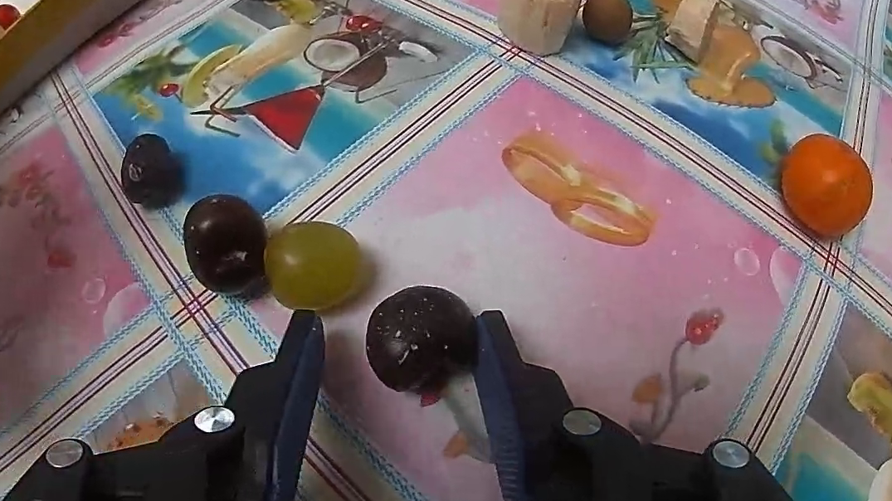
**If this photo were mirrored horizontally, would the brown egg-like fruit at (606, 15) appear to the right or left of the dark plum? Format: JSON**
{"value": "left"}

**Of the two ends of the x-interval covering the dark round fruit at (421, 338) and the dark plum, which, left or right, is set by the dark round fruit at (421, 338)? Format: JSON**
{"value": "right"}

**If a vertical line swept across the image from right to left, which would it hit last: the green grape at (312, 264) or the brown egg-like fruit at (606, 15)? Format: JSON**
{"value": "the green grape"}

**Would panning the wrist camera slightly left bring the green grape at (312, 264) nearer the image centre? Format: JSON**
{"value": "yes"}

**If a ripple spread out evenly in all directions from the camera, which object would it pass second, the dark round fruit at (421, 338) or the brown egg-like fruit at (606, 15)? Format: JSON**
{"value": "the brown egg-like fruit"}

